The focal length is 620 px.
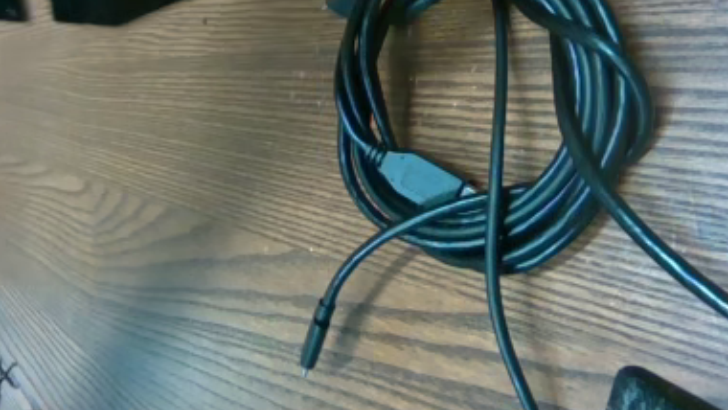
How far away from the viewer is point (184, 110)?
14.10 inches

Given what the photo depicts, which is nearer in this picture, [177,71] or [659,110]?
[659,110]

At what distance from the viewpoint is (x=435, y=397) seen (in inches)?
8.85

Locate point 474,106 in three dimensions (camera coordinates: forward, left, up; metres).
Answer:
(0.219, -0.038, 0.034)

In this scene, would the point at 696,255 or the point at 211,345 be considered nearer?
the point at 696,255

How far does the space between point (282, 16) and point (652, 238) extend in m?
0.197

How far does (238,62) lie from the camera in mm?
322

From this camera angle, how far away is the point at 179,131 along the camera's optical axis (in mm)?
362

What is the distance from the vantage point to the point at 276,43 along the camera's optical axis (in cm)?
29.9

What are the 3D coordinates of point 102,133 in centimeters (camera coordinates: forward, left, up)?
(44.1, 19.3, 5.3)

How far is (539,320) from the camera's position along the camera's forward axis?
200 millimetres

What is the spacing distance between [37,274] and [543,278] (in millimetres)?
470

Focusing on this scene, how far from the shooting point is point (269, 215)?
29.6 centimetres

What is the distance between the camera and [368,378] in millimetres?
248

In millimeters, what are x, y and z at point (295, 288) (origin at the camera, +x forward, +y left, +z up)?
(280, 31, -37)

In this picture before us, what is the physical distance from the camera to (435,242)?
213 mm

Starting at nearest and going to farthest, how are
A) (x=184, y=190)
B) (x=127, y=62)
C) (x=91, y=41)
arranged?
(x=184, y=190) < (x=127, y=62) < (x=91, y=41)

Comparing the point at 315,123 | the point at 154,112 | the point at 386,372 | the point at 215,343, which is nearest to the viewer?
the point at 386,372

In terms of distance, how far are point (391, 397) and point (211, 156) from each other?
0.546 feet

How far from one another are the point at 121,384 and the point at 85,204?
0.142 meters

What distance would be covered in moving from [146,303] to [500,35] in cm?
27.5

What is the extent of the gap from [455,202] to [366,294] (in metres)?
0.063

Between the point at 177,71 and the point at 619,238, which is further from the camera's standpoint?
the point at 177,71
